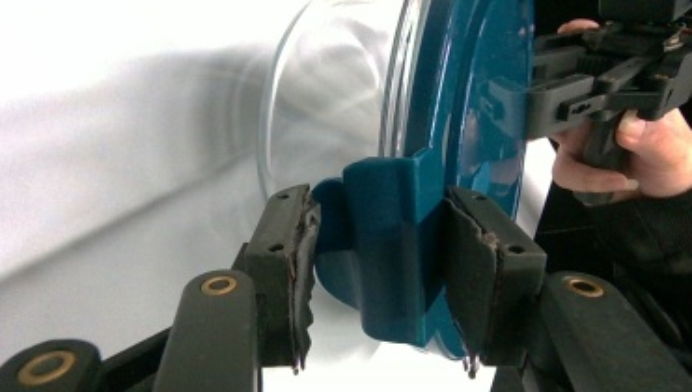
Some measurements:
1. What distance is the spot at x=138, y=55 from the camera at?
The spot at x=138, y=55 is at a depth of 6.4 inches.
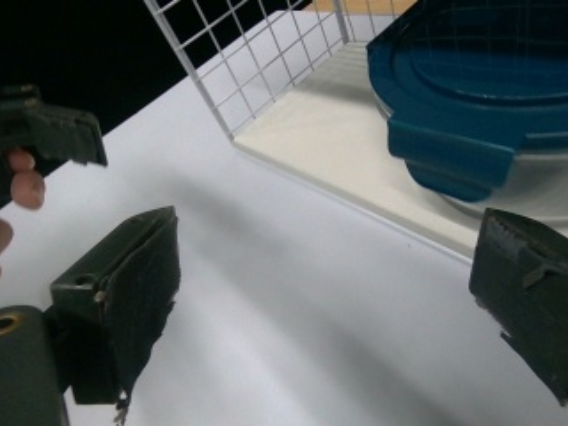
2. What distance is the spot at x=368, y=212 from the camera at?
The spot at x=368, y=212 is at a depth of 9.3 inches.
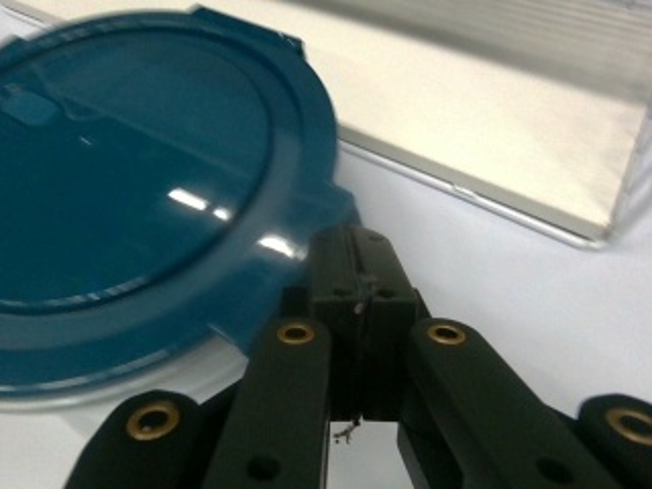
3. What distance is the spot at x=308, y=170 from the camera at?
The spot at x=308, y=170 is at a depth of 4.3 inches.
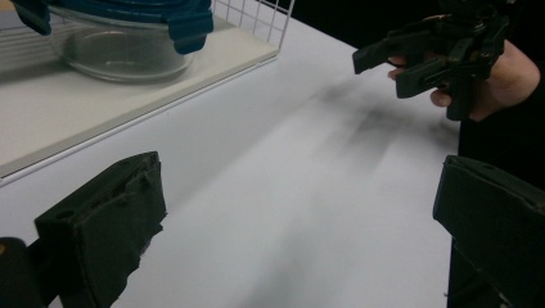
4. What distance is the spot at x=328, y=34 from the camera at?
The spot at x=328, y=34 is at a depth of 24.6 inches.
